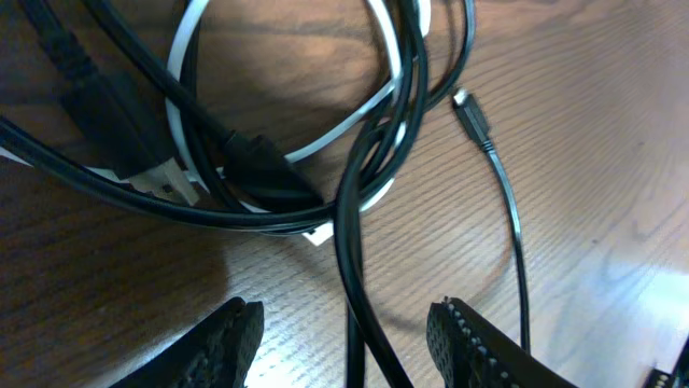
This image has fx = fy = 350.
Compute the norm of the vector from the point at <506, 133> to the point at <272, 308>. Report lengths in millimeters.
Approximately 150 millimeters.

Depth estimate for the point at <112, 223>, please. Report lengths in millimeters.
Approximately 86 millimeters.

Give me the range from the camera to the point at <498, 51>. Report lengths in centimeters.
Approximately 17.8 centimeters.

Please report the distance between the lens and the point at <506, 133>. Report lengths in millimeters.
Approximately 187 millimeters.

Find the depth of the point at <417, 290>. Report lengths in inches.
Approximately 6.1 inches.

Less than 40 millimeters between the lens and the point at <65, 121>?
No.

